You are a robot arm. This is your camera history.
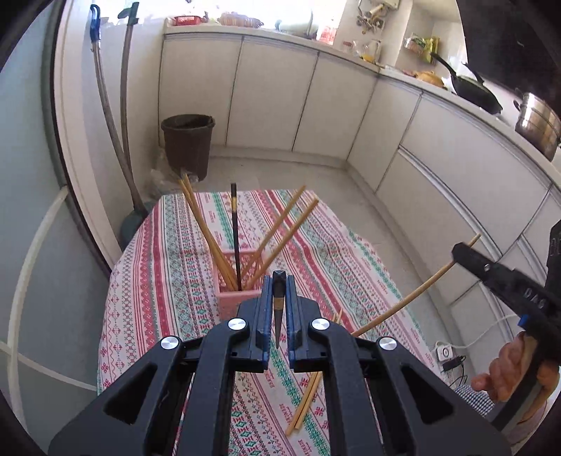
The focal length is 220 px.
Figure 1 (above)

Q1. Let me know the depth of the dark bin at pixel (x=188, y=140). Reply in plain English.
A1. 805 millimeters or so.

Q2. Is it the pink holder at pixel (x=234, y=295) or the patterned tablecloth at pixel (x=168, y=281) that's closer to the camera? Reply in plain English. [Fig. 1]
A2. Looks like the pink holder.

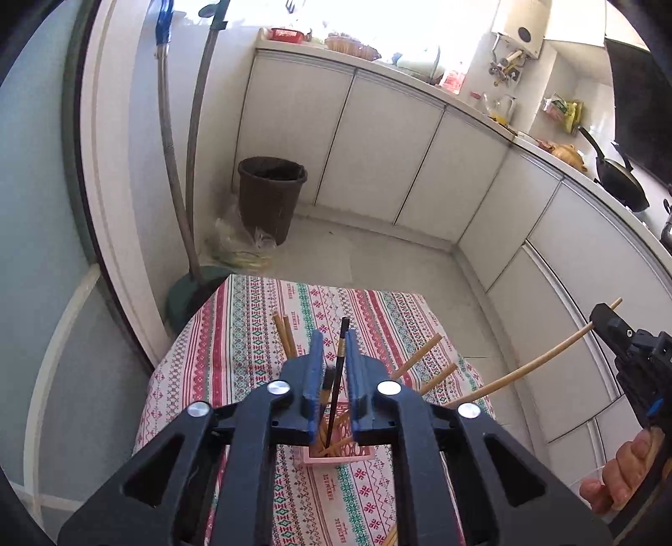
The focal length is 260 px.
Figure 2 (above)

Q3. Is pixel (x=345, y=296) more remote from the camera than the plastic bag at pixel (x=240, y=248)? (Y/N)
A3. N

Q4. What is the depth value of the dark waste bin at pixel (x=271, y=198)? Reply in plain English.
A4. Looks like 825 millimeters.

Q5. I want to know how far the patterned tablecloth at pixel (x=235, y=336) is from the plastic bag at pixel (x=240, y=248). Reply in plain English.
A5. They're about 572 millimeters apart.

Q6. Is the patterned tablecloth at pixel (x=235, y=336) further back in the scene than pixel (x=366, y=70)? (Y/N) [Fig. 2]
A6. N

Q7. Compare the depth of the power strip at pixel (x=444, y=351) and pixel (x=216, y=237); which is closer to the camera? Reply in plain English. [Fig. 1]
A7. Pixel (x=216, y=237) is nearer.

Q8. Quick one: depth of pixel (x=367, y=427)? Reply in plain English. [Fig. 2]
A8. Roughly 66 millimeters from the viewpoint.

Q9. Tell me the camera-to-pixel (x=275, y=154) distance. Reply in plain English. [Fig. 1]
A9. The camera is 1270 millimeters from pixel (x=275, y=154).

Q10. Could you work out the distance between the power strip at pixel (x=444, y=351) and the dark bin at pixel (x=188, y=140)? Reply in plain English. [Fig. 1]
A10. They're about 1338 millimeters apart.

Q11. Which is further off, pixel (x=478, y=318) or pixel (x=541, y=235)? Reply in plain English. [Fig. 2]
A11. I think pixel (x=478, y=318).

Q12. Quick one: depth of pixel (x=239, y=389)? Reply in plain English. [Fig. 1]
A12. I'd say 248 millimeters.

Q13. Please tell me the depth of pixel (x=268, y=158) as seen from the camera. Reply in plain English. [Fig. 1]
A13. I'd estimate 1278 millimeters.

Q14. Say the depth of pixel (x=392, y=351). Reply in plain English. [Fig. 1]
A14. Somewhere near 60 millimeters.

